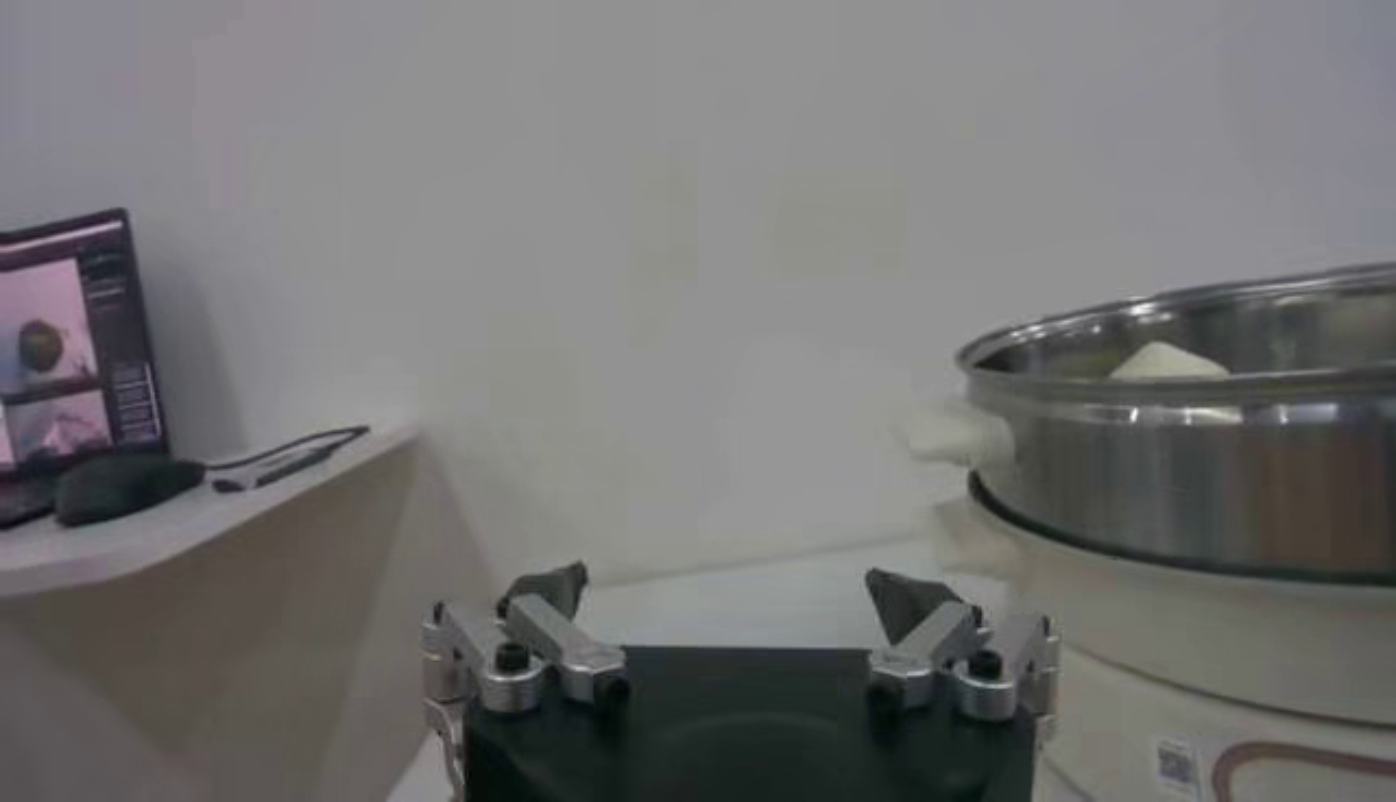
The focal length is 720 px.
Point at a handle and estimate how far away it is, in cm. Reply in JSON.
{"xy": [952, 432], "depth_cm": 33.2}
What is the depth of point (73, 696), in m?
0.863
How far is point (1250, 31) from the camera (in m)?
0.630
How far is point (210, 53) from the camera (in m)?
0.723
